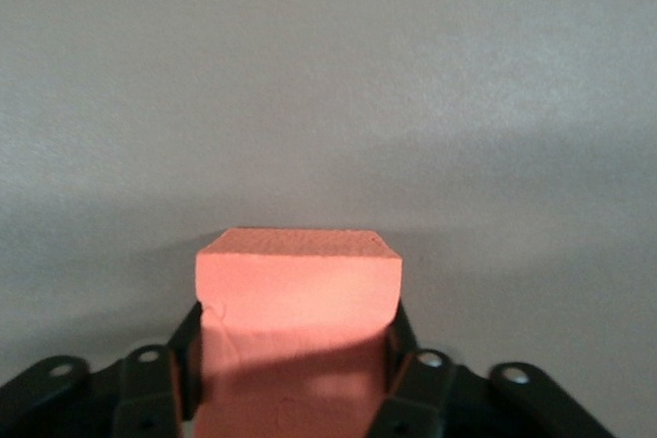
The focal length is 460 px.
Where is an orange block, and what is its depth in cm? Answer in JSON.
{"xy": [300, 302], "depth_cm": 13.5}
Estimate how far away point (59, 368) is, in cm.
10.5
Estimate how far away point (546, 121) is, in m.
0.19
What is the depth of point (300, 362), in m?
0.14
